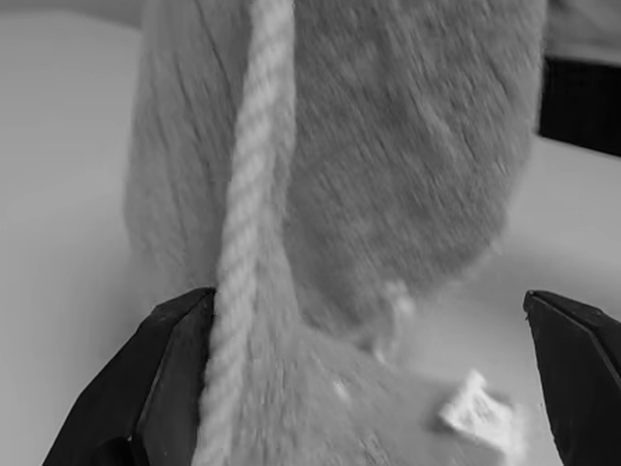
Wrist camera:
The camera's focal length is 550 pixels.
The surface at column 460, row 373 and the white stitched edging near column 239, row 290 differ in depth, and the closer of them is the white stitched edging near column 239, row 290.
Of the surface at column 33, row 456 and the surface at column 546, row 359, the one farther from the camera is the surface at column 33, row 456.
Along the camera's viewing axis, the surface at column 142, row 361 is 0.088 m out.
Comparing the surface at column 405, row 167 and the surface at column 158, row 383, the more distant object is the surface at column 405, row 167.
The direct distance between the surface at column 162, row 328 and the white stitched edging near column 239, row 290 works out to 0.019 m.
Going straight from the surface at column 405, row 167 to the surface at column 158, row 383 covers 0.138 m.
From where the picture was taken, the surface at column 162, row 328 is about 0.097 m away.
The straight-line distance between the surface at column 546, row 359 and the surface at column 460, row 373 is 0.186 m.
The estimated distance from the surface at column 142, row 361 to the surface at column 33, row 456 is 0.157 m.
